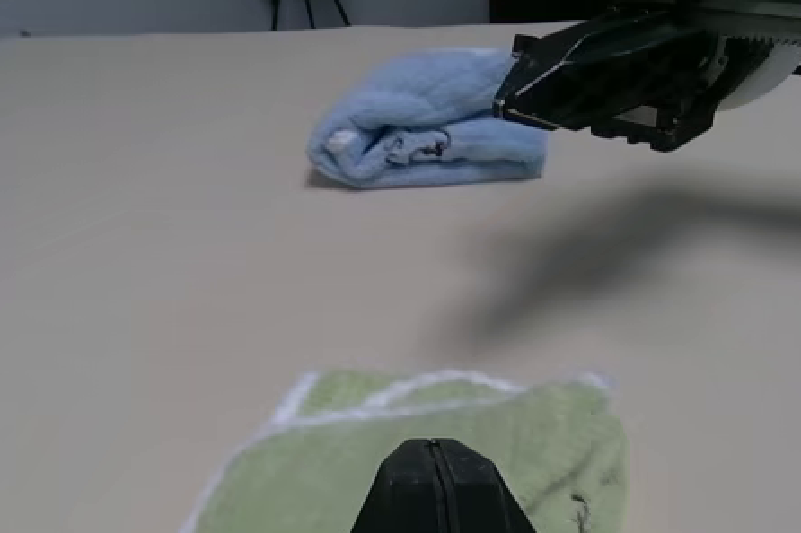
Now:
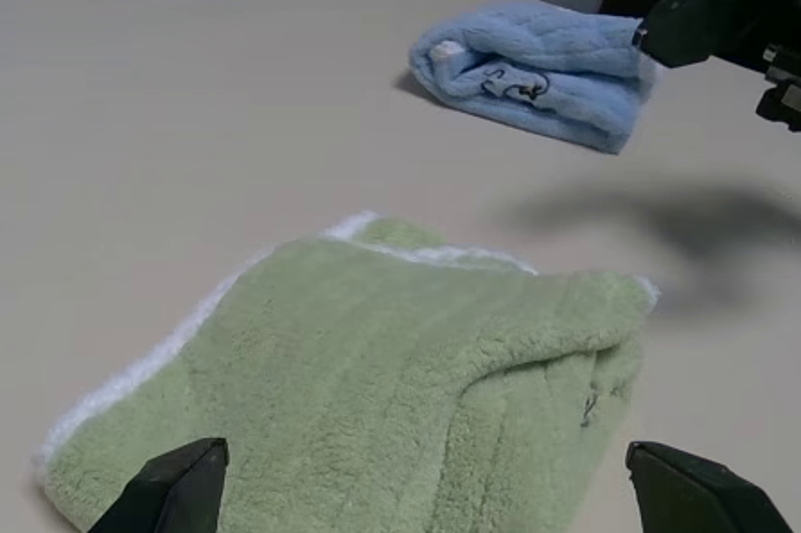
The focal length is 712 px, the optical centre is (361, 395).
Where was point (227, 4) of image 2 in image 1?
[124, 161]
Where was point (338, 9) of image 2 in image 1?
[230, 120]
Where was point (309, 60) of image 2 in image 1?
[216, 193]
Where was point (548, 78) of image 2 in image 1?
[447, 131]
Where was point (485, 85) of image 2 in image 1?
[389, 158]
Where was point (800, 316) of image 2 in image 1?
[778, 299]
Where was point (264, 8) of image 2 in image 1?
[160, 149]
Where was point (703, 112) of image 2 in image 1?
hidden
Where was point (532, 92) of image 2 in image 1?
[436, 149]
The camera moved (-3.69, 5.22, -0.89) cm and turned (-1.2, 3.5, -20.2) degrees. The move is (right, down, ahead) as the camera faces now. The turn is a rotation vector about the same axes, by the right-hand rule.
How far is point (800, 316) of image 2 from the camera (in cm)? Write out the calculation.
Same point in image 1: (778, 299)
Lens distortion: small
Corrected for the turn = (778, 299) rotated by (1.2, -3.5, 20.2) degrees = (732, 425)
Disparity in y = 425 − 316 = 109 px
Pixels from centre = 425 − 395 = 30 px
Depth = (focal length × move down − pixels from centre × move ahead) ÷ disparity = (712 × 5.22 − 30 × (-0.89)) ÷ 109 = (3716.64 − (-26.7)) ÷ 109 = 3743.34 ÷ 109 = 34.3 cm
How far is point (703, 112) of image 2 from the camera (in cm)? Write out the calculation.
Same point in image 1: hidden, so can't triangulate
Depth ≈ 55.2 cm
